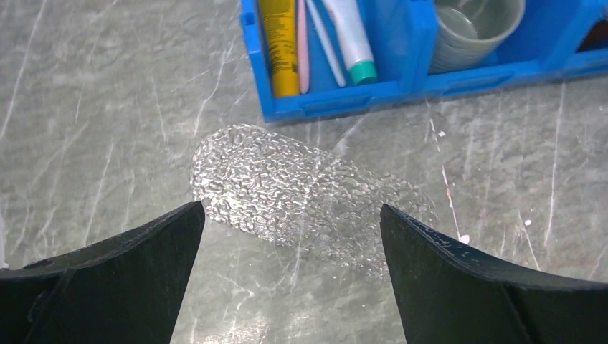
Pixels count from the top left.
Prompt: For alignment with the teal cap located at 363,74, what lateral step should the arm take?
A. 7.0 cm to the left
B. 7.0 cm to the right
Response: B

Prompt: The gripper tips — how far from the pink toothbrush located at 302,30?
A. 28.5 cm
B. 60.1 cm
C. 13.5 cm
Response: A

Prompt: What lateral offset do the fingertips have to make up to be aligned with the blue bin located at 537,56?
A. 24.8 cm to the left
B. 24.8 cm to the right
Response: B

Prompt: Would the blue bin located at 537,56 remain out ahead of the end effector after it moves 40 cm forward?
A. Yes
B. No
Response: B

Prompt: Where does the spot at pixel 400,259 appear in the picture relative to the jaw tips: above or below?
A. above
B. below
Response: B

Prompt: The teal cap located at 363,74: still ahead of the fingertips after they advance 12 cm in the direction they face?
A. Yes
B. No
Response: A

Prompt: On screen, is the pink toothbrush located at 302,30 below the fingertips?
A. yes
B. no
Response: B

